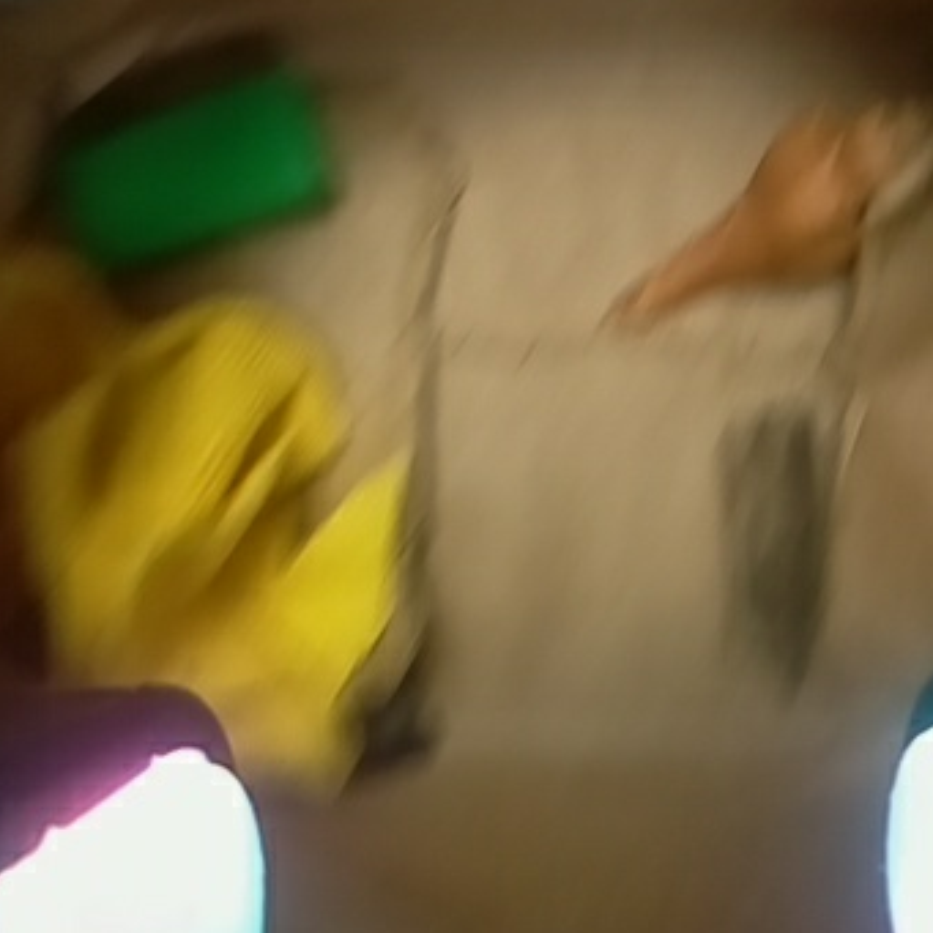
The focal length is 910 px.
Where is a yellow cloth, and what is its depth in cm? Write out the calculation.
Pixel: (184, 575)
Edges: (19, 481), (395, 571)
Apparent size = sqrt((395 - 19)**2 + (571 - 481)**2) = 387 px
True size ~ 7.9 cm
Depth = focal length * true size / apparent size = 910 * 7.9 / 387 = 18.6 cm
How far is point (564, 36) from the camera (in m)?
0.222
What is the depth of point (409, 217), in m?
0.228
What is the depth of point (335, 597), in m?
0.208
